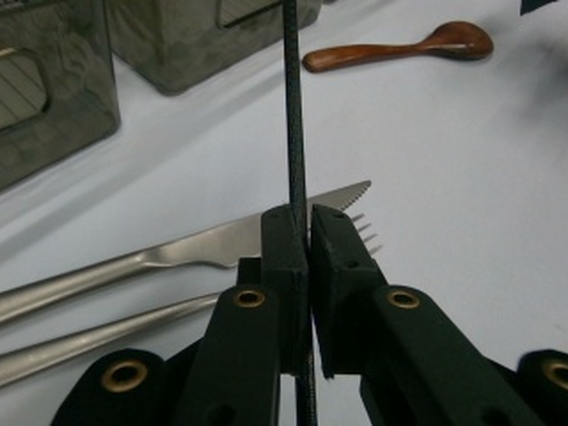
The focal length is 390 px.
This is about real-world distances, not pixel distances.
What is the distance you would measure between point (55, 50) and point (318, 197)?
0.14 m

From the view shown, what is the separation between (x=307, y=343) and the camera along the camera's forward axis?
84 mm

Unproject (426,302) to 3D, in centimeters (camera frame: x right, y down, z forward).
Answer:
(2.6, 1.7, 7.2)

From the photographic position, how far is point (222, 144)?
0.700 feet

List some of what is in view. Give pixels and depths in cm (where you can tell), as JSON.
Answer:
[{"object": "steel knife", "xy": [247, 240], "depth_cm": 18.4}, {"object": "fork", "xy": [52, 350], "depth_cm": 14.2}, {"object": "thin black chopstick", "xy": [293, 107]}]

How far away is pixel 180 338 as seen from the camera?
0.15 m

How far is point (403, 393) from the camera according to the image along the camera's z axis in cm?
5.9

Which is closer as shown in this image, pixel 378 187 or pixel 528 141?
pixel 378 187

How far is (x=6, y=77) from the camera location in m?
0.20

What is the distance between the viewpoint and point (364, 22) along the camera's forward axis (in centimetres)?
31.3

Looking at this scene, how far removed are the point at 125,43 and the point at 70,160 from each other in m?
0.08

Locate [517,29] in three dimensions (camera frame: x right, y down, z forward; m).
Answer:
(0.214, -0.169, 0.361)

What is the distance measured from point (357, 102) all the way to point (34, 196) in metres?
0.20

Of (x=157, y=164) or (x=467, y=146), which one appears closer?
(x=157, y=164)

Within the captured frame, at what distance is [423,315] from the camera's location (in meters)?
0.07

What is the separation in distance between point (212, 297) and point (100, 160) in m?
0.09

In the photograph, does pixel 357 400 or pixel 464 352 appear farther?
pixel 357 400

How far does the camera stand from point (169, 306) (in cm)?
16.0
